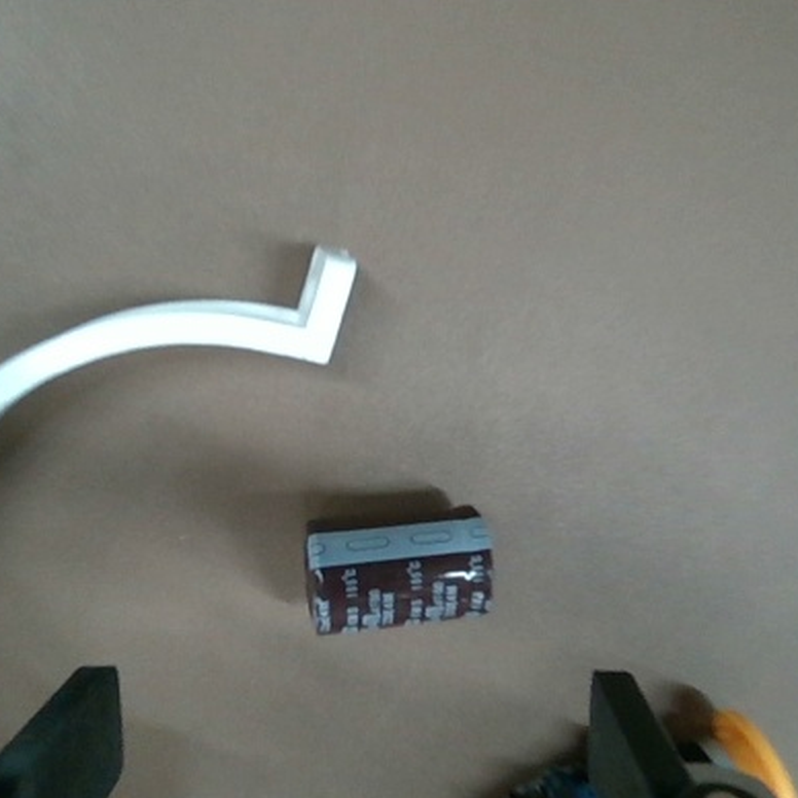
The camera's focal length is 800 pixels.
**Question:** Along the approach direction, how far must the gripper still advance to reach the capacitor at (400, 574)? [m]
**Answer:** About 0.037 meters.

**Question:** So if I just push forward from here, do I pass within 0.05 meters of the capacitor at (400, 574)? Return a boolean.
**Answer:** true

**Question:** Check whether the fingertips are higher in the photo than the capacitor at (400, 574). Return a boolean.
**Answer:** False.

